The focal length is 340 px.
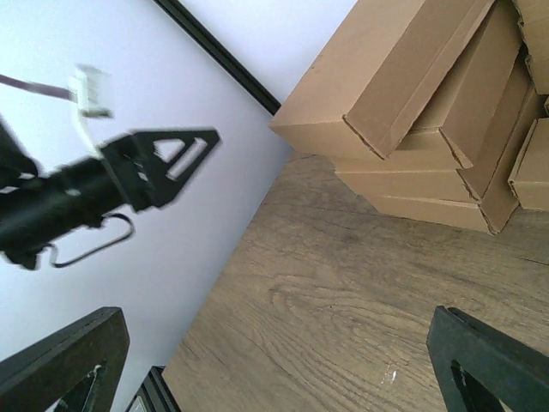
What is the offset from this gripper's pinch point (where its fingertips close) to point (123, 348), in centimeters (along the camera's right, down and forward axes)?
(-4.7, 0.9, 0.5)

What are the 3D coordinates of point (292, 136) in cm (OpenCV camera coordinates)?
(2.4, -8.6, 41.4)

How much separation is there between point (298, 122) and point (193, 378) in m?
0.563

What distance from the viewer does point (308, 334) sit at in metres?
0.528

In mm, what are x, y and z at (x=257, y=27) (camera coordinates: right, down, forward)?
(-32, -379, 706)

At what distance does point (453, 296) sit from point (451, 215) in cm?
10.2

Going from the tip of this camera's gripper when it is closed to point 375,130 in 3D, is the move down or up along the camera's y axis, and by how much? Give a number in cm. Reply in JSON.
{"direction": "up", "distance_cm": 10.2}

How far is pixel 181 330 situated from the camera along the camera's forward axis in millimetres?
839

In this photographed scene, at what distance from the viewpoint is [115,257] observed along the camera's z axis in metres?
0.743

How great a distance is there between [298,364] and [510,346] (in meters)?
0.488

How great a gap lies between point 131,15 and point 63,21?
13.6 cm

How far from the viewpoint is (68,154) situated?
68.1 centimetres

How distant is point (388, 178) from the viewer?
43.5cm

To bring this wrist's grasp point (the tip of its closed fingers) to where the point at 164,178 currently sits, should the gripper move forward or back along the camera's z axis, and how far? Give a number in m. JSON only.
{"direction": "forward", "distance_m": 0.194}

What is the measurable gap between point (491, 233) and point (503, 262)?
39 millimetres

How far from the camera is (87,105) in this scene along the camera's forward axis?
28.8 cm

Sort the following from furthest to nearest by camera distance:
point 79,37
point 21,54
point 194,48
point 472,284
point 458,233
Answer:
1. point 194,48
2. point 79,37
3. point 21,54
4. point 458,233
5. point 472,284

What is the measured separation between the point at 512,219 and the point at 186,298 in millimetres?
706

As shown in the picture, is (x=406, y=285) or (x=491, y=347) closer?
(x=491, y=347)

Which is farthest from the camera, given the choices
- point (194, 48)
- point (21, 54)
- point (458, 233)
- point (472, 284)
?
point (194, 48)

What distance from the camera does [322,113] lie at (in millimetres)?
335

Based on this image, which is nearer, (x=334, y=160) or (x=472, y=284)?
(x=472, y=284)

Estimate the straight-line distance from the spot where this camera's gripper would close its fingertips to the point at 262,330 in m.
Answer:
0.546

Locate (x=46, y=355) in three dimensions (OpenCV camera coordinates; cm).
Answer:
(-4.7, 3.1, 6.9)

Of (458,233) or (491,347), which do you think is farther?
(458,233)

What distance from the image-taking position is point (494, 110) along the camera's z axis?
1.159 feet

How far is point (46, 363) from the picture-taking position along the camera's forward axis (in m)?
0.068
